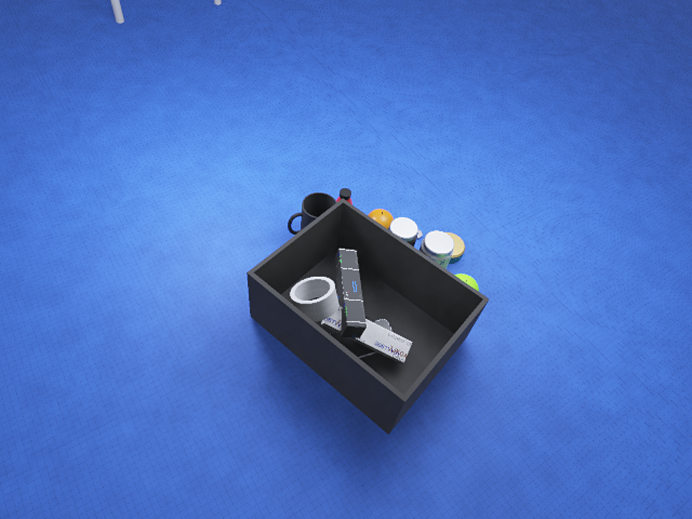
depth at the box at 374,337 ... 108 centimetres.
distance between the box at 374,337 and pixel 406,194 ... 53 centimetres.
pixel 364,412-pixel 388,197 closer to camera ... Pixel 364,412.
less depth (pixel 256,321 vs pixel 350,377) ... Pixel 350,377.
